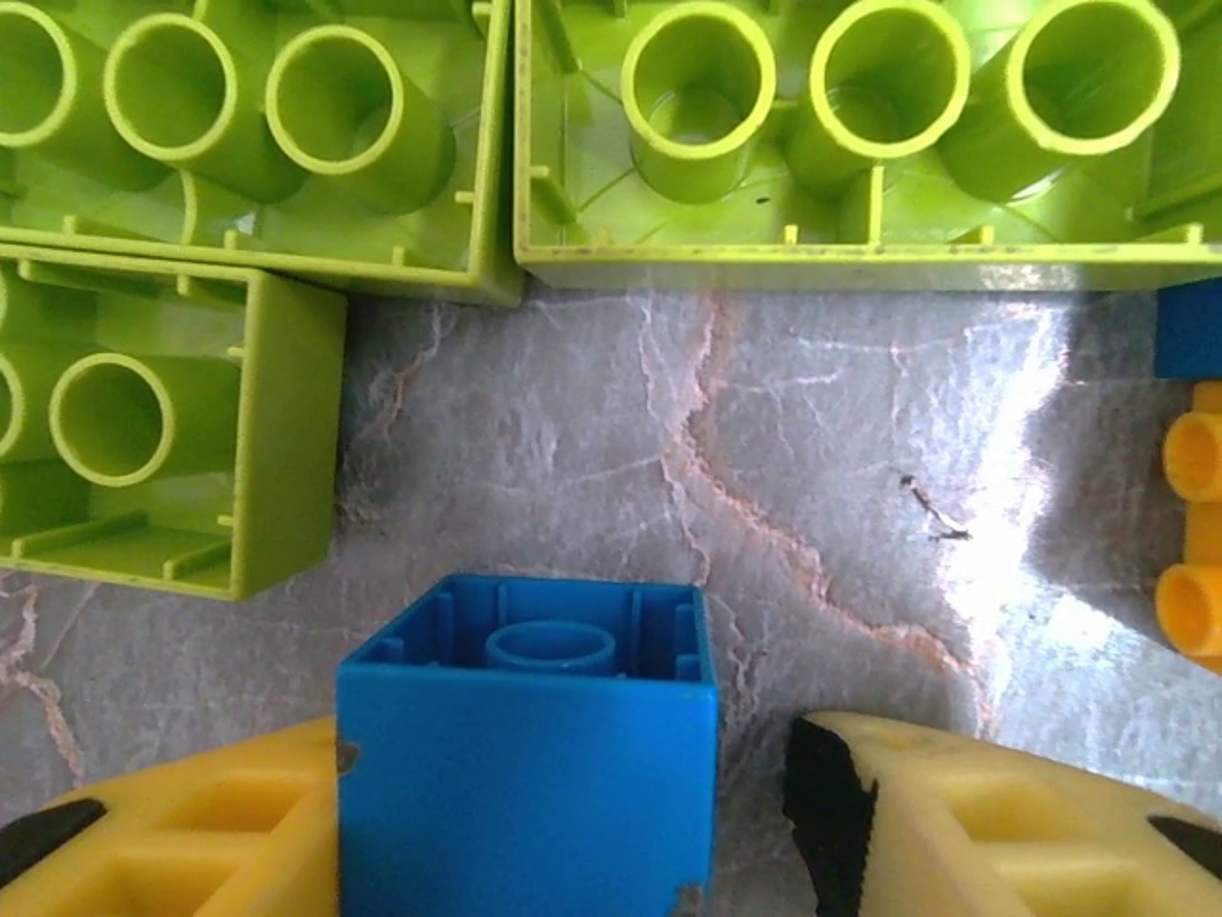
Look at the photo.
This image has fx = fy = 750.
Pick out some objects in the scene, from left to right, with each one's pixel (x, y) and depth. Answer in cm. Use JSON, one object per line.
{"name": "green toy block", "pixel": [172, 426], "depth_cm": 7.2}
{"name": "green toy block", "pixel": [340, 144], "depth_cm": 7.9}
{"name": "blue toy block", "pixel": [531, 747], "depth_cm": 6.2}
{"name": "green toy block", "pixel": [699, 144], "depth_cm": 8.2}
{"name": "blue toy block", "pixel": [1188, 344], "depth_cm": 7.8}

